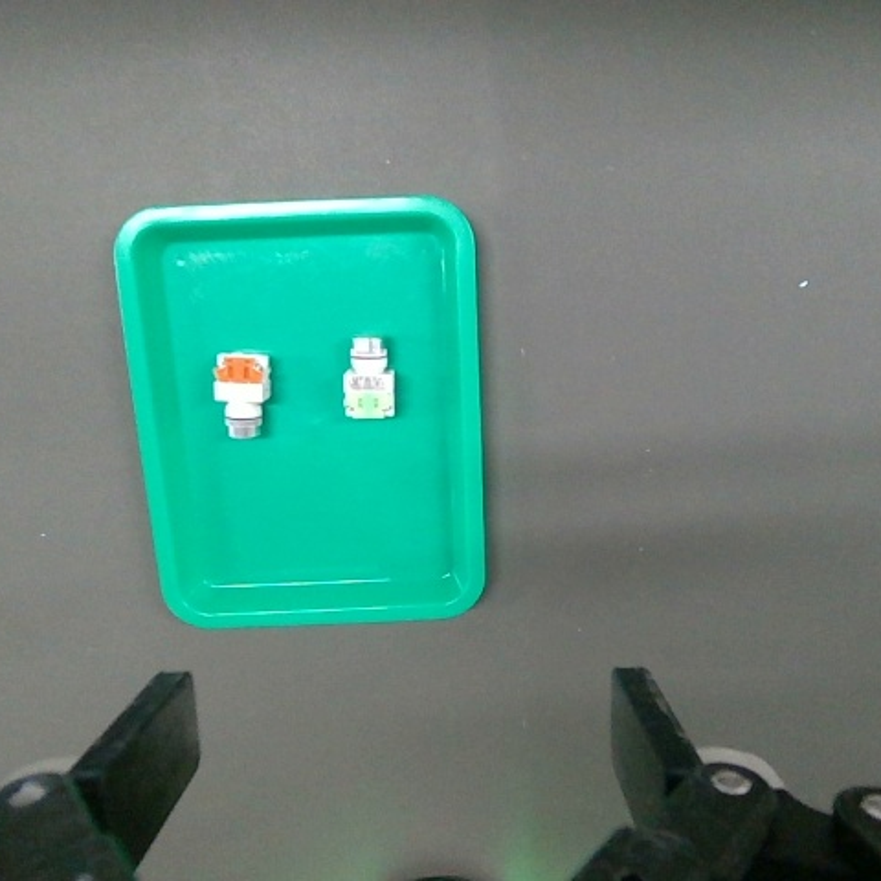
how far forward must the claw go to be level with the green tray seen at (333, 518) 43.0 cm
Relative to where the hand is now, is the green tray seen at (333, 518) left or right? left
